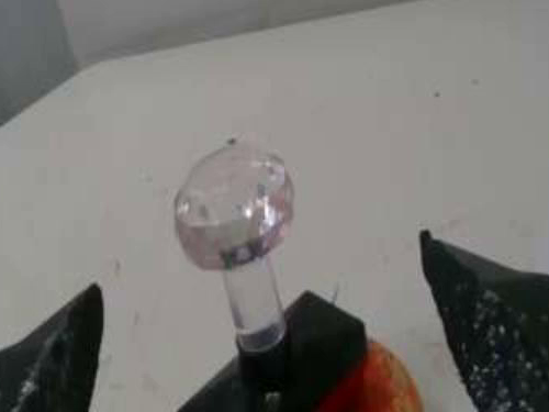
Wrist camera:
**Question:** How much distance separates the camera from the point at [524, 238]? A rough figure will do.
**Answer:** Its depth is about 22 centimeters.

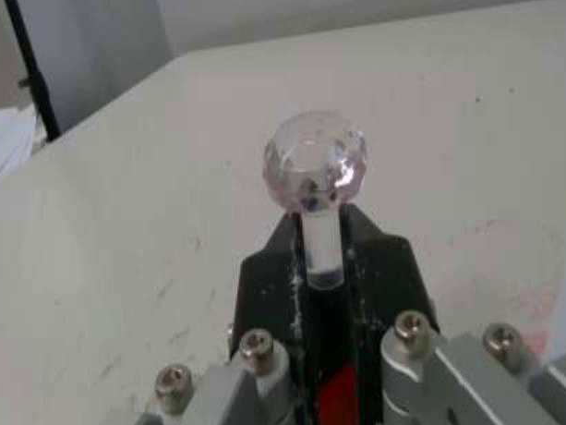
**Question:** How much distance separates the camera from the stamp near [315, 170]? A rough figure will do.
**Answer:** Its depth is about 11 centimeters.

